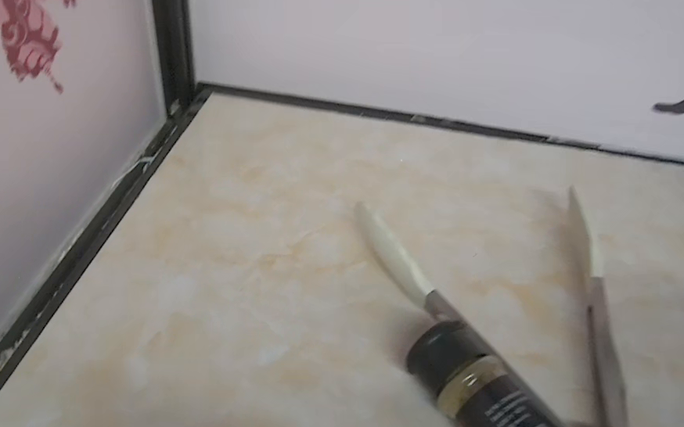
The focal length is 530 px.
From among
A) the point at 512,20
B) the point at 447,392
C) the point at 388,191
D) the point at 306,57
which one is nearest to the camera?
the point at 447,392

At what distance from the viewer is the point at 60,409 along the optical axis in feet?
0.927

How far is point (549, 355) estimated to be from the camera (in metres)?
0.364

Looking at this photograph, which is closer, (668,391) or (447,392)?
(447,392)

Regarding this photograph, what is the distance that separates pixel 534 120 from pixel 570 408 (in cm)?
31.0

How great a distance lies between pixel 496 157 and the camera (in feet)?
1.704

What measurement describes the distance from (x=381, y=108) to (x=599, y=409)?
0.348 meters

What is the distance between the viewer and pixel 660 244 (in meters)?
0.456

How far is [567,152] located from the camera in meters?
0.535

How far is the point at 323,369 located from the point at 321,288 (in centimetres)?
6.5

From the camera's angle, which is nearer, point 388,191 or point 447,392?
point 447,392

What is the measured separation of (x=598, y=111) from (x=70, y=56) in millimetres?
481

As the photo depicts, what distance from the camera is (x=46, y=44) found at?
377mm

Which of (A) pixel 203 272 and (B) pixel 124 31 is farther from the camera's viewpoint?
(B) pixel 124 31

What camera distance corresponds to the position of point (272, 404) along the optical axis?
1.013ft

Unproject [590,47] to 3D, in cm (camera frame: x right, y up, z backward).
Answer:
(20.5, 13.2, -53.6)

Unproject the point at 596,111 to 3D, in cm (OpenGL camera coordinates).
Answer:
(22.3, 8.5, -56.7)

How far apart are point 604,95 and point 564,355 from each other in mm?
281

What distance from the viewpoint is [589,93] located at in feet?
1.835

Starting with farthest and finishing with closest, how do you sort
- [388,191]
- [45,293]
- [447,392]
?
1. [388,191]
2. [45,293]
3. [447,392]

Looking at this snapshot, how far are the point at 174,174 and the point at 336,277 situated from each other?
0.178 m

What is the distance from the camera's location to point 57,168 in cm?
41.1

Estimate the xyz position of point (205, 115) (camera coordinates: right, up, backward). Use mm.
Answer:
(-144, 94, -532)
